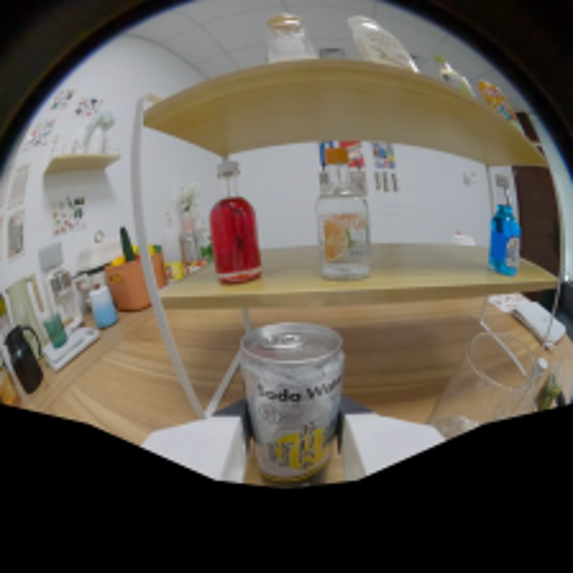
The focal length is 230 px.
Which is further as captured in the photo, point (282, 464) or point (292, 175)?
point (292, 175)

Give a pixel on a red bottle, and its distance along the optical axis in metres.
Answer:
(236, 234), 0.162 metres

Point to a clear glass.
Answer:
(492, 377)

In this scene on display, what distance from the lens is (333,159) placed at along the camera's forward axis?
13.9cm

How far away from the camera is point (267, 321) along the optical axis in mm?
460

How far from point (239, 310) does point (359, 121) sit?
0.455 m

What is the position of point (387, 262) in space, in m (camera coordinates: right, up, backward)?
(0.098, 0.025, -0.202)

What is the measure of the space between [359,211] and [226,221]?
0.096 metres

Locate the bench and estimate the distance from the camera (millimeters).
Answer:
(116, 397), 230 millimeters

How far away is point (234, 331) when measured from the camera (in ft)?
1.408

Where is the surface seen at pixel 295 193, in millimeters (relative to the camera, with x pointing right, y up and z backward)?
(76, 826, -1821)

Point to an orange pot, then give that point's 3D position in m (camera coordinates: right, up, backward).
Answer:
(129, 282), at (-0.451, 0.016, -0.525)

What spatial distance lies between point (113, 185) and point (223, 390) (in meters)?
1.071

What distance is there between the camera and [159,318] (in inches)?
6.54

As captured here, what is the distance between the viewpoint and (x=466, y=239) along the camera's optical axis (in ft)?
1.615

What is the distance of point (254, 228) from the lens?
17.3 centimetres

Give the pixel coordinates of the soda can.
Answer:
[292, 400]

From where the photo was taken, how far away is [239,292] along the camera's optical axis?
153mm

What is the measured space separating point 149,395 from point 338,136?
1.480 ft

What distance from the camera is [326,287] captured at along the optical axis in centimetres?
14.7

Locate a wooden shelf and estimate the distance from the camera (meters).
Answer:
(423, 269), 0.168 meters

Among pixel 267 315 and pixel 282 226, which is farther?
pixel 282 226

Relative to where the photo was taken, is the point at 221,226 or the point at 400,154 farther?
the point at 400,154
